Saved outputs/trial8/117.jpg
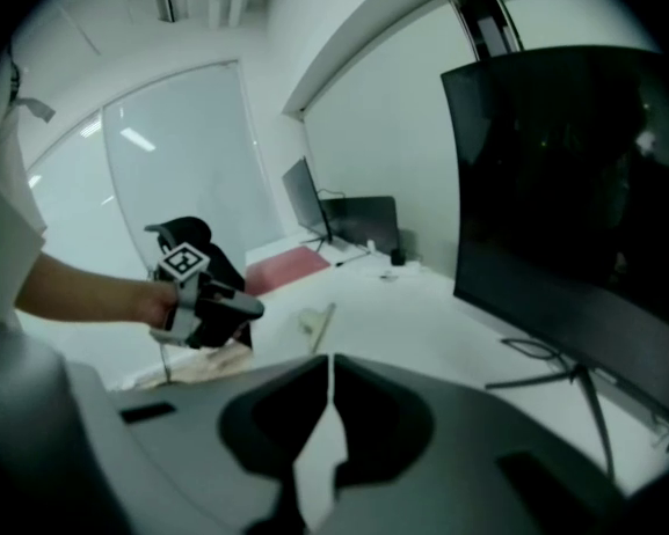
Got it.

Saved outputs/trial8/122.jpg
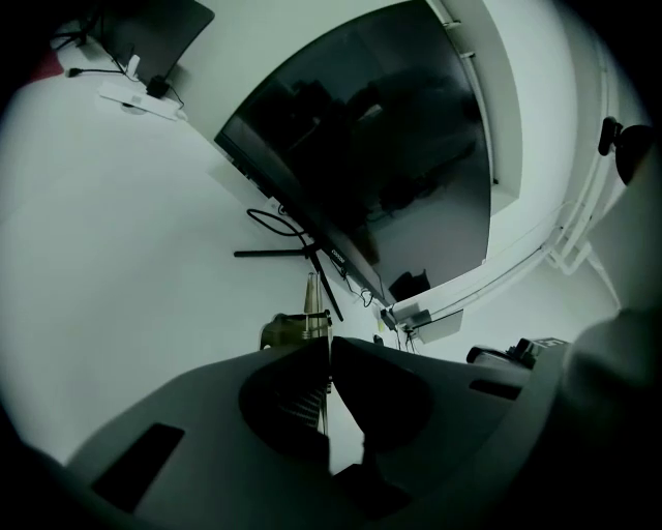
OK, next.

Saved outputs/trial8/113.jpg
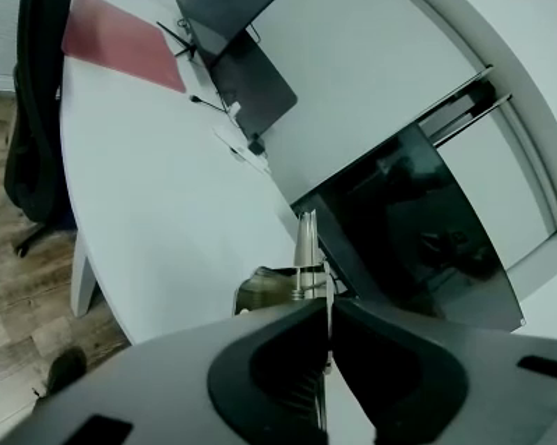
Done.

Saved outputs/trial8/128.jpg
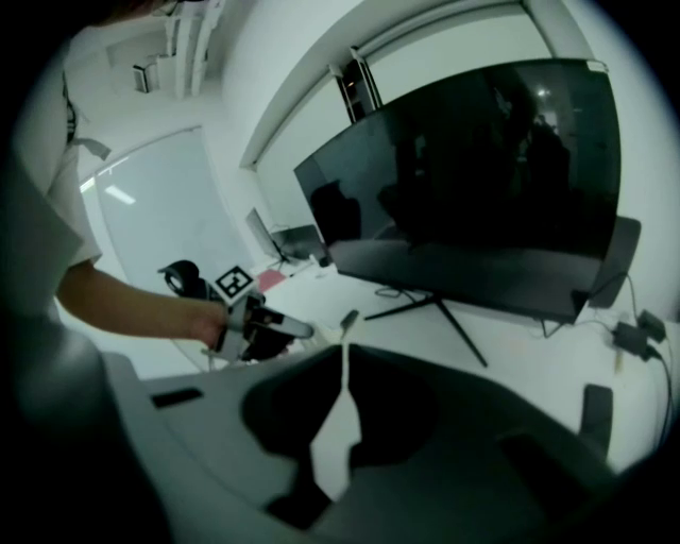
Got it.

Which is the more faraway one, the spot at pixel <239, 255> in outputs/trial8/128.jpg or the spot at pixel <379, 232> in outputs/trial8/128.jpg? The spot at pixel <239, 255> in outputs/trial8/128.jpg
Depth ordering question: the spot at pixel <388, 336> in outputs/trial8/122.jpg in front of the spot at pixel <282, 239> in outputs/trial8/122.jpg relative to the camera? No
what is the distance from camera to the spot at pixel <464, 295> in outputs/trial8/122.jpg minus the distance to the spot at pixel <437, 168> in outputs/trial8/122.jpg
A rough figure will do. 104cm
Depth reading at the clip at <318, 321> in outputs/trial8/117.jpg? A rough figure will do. 47cm
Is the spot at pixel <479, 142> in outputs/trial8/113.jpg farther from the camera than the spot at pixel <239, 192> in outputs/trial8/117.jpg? No
